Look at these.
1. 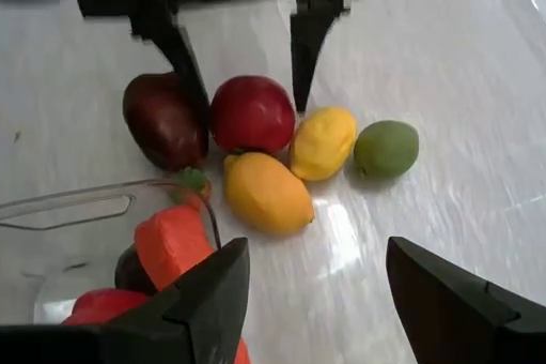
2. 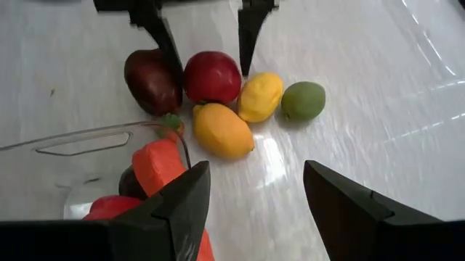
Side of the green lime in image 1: right.
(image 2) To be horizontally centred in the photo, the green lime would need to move left.
